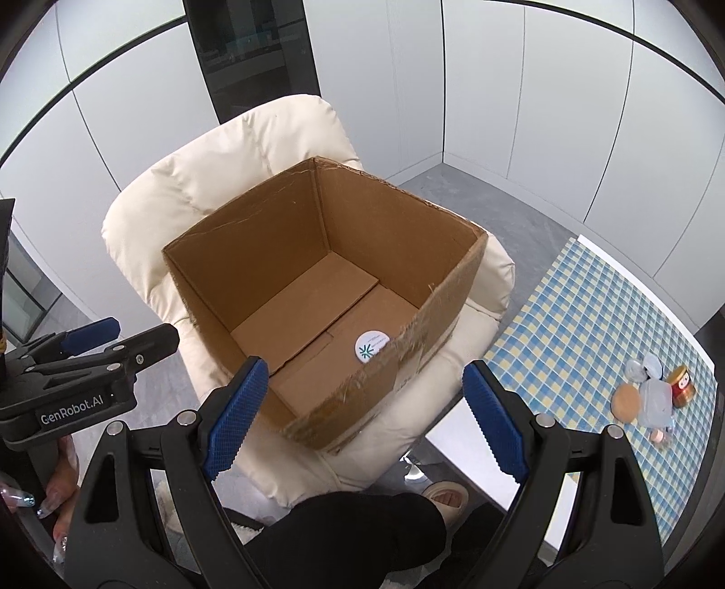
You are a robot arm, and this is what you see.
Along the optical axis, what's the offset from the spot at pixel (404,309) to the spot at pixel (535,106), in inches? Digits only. 15.4
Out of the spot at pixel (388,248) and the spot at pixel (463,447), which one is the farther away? spot at pixel (388,248)
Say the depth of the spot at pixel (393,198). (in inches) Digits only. 13.6
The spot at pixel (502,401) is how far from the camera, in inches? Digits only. 3.2
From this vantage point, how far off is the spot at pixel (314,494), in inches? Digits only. 10.3
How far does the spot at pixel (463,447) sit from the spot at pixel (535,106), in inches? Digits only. 51.6
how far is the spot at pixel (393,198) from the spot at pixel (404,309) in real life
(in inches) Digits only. 7.9
